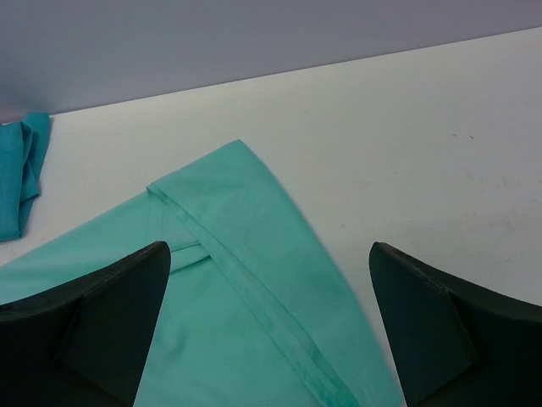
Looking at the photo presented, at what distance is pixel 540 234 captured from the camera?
0.995 ft

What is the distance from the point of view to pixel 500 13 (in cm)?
42.3

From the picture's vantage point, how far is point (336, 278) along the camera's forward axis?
1.041ft

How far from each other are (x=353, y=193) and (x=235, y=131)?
0.615ft

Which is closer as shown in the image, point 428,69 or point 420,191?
point 420,191

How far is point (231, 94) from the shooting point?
1.645ft

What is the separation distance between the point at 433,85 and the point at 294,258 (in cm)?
29.8

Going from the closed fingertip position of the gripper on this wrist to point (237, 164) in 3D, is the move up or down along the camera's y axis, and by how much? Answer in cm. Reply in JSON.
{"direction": "up", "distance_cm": 6.6}

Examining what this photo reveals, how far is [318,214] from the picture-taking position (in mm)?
361

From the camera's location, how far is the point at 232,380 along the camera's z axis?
28.6 centimetres

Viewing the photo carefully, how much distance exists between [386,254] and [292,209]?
9.63 inches

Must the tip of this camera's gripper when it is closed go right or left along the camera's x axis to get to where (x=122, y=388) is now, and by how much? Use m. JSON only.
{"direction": "left", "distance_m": 0.043}

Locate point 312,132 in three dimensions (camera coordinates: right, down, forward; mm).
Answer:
(55, -89, 428)

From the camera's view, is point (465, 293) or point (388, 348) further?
point (388, 348)

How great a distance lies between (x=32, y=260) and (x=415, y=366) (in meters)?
0.449

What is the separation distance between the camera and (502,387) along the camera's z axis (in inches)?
2.51

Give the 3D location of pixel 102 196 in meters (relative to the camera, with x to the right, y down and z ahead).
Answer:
(-0.221, -0.008, 0.439)

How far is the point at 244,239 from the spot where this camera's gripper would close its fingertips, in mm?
213

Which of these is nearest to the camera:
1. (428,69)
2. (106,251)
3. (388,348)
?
(388,348)

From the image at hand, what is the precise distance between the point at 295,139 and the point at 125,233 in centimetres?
23.8

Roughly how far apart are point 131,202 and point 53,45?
0.794 ft

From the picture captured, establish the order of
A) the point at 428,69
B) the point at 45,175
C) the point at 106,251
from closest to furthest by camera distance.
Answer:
the point at 106,251
the point at 428,69
the point at 45,175

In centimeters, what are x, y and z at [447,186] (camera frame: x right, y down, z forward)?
(18.8, -1.7, 34.9)

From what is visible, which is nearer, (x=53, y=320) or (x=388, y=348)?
(x=53, y=320)

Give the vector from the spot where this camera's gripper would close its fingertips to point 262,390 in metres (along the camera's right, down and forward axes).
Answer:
(-0.003, 0.139, 0.128)

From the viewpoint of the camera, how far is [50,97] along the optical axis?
517 millimetres

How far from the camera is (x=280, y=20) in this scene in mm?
424
